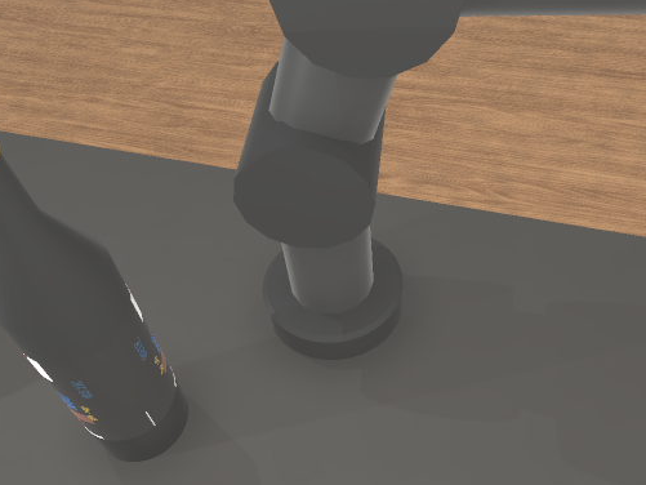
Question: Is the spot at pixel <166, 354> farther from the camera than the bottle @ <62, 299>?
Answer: Yes

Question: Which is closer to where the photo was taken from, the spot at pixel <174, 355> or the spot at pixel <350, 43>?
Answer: That would be the spot at pixel <350, 43>.

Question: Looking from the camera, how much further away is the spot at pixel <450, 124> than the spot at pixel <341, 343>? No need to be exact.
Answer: It's 154 centimeters deeper.

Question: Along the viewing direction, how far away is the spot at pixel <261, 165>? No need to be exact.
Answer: The camera is 41 centimeters from the spot at pixel <261, 165>.

